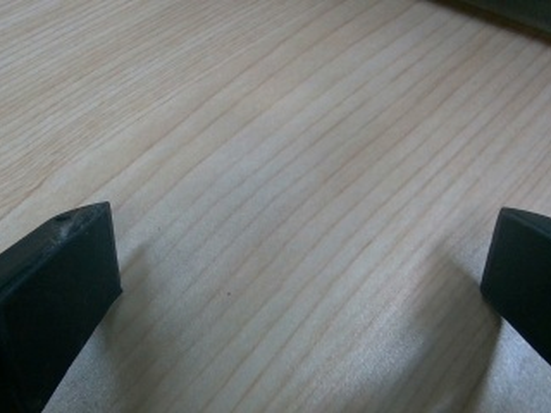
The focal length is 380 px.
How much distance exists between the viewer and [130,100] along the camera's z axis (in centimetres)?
12.0

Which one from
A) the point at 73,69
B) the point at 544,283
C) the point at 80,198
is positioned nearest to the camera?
the point at 544,283

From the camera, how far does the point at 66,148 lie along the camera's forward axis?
0.112m

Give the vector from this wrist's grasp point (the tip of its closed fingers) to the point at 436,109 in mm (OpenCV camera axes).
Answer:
(45, -39, 8)

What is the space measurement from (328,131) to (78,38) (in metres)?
0.095

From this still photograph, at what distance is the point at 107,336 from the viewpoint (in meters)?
0.089

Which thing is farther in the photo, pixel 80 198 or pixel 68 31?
pixel 68 31

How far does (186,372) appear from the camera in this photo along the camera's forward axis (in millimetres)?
87

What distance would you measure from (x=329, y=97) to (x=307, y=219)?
0.145 feet

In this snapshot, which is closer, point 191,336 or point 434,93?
point 191,336

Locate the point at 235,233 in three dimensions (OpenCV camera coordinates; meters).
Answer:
(-0.011, 0.007, 0.102)

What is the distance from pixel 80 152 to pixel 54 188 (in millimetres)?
13

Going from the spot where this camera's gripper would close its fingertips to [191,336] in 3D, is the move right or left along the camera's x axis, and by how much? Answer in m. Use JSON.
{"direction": "left", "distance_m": 0.027}

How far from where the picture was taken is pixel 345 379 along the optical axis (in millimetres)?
87

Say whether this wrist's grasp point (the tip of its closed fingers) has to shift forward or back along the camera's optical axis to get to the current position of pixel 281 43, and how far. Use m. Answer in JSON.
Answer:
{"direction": "forward", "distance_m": 0.018}

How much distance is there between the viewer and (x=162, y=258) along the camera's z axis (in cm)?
9.8

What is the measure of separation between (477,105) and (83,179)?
0.125m

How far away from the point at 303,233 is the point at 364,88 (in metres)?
0.056

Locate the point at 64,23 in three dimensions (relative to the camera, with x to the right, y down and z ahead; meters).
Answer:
(-0.077, -0.067, 0.134)

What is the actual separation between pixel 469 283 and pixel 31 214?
12.0 centimetres

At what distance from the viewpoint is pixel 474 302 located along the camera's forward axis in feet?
0.315

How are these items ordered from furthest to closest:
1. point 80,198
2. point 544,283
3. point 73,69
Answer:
point 73,69
point 80,198
point 544,283

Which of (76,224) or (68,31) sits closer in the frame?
(76,224)

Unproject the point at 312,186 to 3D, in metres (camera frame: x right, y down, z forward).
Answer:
(0.011, -0.006, 0.108)

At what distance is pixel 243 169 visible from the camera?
0.362 ft

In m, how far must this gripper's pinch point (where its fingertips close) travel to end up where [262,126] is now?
0.034

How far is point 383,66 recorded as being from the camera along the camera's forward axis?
0.422 feet
